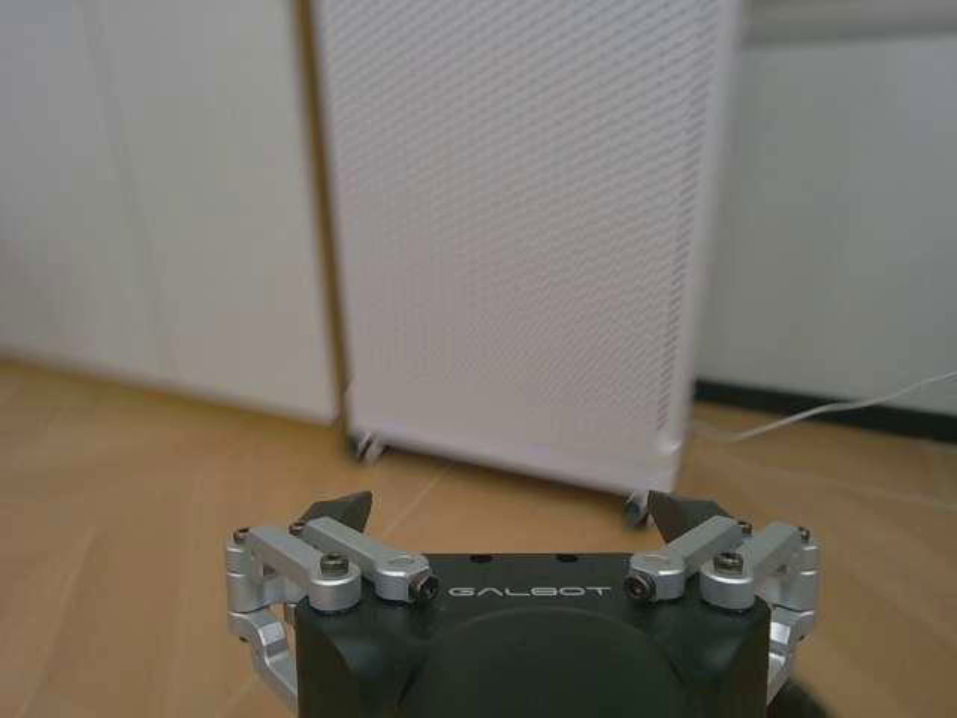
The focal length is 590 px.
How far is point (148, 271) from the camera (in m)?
0.981
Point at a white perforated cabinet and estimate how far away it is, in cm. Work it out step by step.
Pixel: (516, 225)
Endpoints: (338, 246), (706, 246)
Size in the image = 706 − 338 = 368 px
Real size ≈ 48.9 cm
Depth = focal length × real size / size in the image = 590 × 48.9 / 368 = 78.4 cm
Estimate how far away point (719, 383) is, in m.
1.152
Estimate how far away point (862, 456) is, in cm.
102.0
